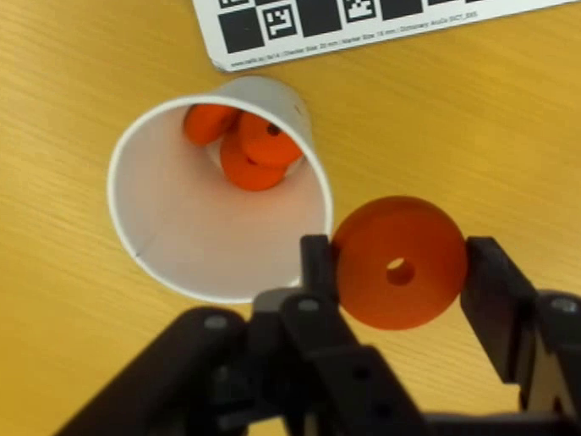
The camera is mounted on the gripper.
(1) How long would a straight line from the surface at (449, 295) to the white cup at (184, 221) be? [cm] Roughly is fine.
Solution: 16
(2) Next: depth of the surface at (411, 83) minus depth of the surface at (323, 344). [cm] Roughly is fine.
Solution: 21
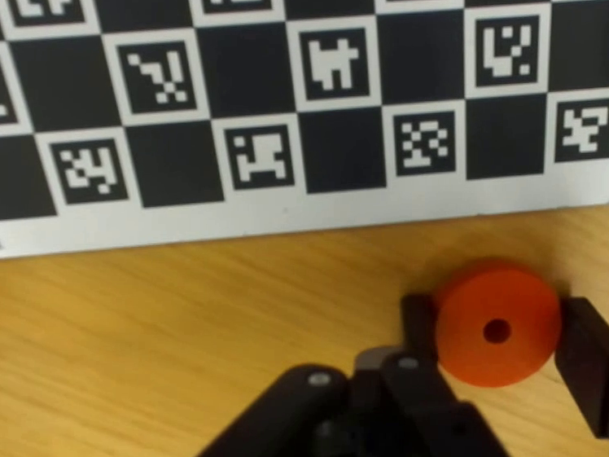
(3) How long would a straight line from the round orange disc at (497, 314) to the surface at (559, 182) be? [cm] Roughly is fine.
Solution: 4
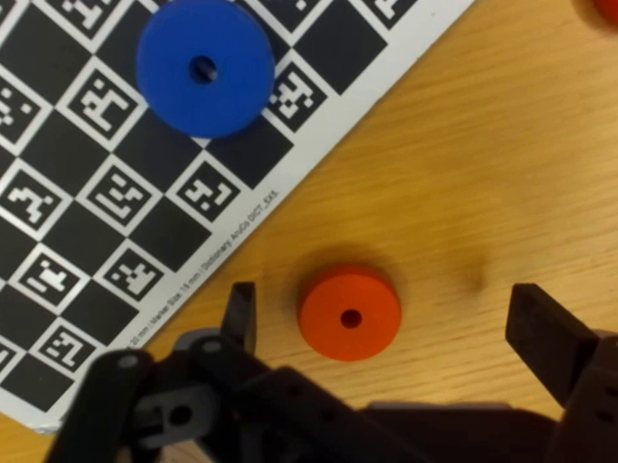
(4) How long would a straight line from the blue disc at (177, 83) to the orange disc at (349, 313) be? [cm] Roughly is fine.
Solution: 10
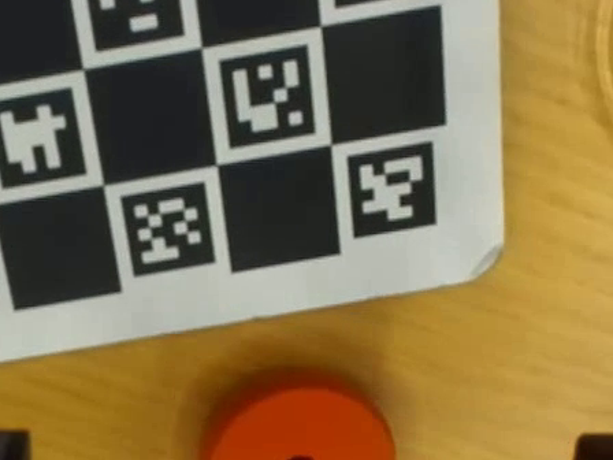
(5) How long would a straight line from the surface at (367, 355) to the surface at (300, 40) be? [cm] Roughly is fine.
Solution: 6
